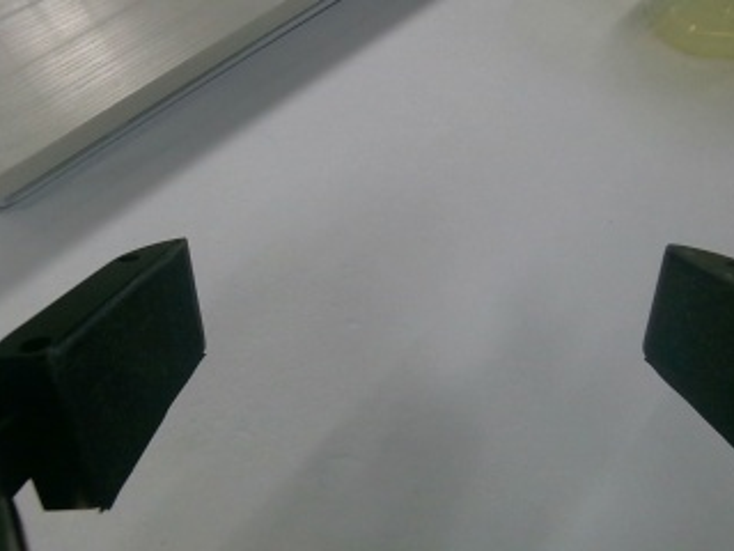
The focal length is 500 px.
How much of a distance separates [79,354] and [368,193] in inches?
5.30

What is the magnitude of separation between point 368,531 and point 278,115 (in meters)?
0.17

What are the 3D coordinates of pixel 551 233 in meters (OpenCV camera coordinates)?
(0.064, -0.015, 0.169)

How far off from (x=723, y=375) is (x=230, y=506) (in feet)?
0.39

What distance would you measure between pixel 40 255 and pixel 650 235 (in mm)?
222

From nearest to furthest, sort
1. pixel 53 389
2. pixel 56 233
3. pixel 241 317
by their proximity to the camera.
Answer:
pixel 53 389 → pixel 241 317 → pixel 56 233

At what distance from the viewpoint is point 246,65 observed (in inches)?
9.59

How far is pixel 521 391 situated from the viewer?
0.14 metres

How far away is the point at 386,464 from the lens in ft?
0.44

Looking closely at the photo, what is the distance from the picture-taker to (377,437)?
5.49 inches

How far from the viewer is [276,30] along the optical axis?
9.77 inches

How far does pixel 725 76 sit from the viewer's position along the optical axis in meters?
0.20

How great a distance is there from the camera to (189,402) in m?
0.15

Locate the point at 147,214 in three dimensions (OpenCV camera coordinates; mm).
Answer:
(-85, -24, 198)

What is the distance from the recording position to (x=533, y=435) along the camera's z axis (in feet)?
0.44

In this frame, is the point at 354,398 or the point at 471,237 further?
the point at 471,237

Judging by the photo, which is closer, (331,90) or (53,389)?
(53,389)

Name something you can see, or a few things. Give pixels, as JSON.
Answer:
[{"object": "wire rack", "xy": [51, 86]}]
